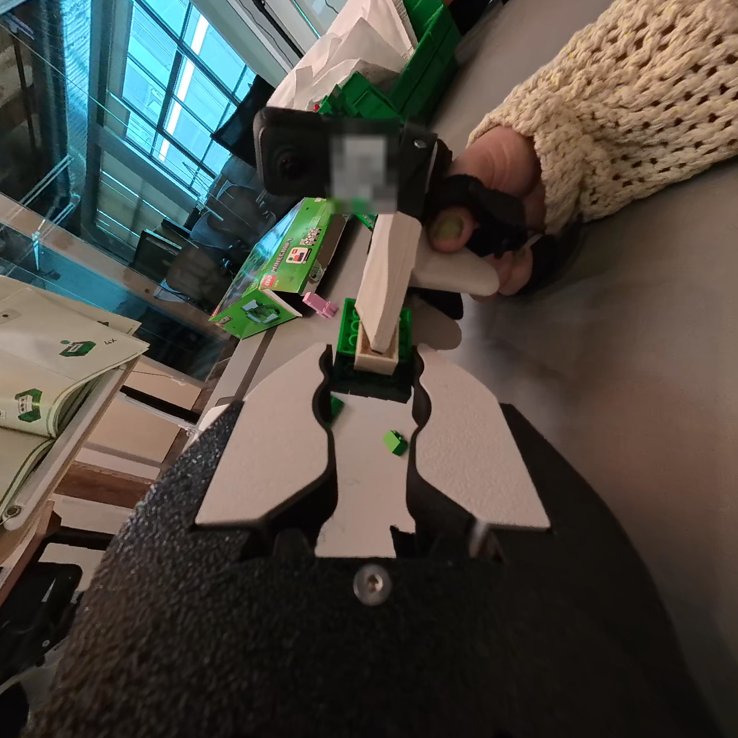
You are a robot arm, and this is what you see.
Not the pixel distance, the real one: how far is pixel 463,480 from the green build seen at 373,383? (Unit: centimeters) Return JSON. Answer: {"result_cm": 6.0}
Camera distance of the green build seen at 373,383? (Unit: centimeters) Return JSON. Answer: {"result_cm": 12.4}
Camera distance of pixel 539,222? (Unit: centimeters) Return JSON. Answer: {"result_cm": 18.5}
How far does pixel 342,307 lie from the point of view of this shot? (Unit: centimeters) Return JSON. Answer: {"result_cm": 40.0}
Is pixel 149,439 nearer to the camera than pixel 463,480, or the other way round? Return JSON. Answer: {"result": "pixel 463,480"}
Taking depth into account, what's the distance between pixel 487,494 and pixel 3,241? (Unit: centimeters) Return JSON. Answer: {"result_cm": 438.1}
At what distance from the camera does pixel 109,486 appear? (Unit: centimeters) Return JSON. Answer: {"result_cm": 197.4}
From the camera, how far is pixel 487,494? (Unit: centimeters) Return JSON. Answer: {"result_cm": 6.8}
